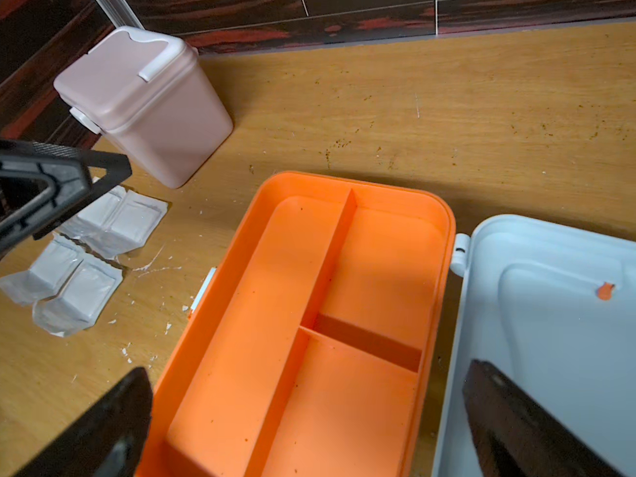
The orange divided tray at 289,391 is to the right of the end effector, true? True or false?
Answer: false
Is the thin divider at 296,355 less than 50 mm from where the fingers end? True or false?
Answer: false
Report the distance the orange divided tray lies ahead of the fingertips along the gripper's heading. Report lengths in millimeters. Leave out the unit.
Answer: 72
Measure how far the orange divided tray sits above or below the gripper's centerline in the wrist view. Report lengths in millimeters. Leave out the unit. Use signs: + is down.
Answer: +110
